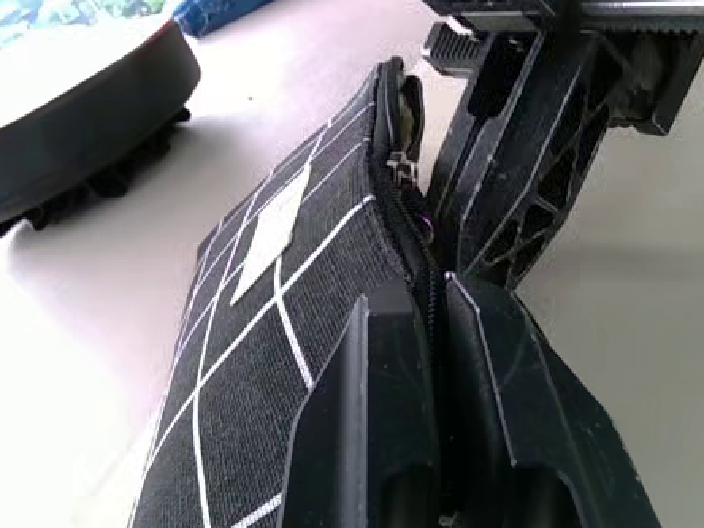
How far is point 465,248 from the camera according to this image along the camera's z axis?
133 millimetres

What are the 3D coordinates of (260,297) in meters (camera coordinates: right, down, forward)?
(-0.021, 0.008, 0.144)

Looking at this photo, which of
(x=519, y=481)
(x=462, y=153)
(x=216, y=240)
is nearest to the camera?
(x=519, y=481)

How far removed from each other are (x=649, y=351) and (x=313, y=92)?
11.27 inches

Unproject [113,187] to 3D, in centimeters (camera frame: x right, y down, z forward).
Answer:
(-14.5, -4.6, 38.6)

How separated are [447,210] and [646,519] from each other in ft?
0.30

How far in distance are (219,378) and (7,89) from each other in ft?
1.09

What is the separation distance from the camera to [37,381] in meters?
0.27

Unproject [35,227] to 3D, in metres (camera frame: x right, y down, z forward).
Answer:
(-0.196, -0.022, 0.393)

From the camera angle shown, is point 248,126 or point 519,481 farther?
point 248,126

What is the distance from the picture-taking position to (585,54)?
0.13 meters

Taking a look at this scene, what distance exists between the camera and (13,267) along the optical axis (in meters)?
0.38

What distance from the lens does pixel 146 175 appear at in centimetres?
40.1

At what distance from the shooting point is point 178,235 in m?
0.32

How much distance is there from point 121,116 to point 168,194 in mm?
50

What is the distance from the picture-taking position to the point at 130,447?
21.2cm

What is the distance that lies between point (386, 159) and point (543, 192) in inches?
1.42

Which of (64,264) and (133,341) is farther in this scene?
(64,264)

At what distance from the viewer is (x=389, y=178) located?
0.14 m

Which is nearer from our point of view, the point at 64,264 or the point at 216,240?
the point at 216,240

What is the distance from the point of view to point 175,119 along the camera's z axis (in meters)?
0.42

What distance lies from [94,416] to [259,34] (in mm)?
410

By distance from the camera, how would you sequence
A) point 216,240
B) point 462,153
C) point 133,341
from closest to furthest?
point 462,153 → point 216,240 → point 133,341
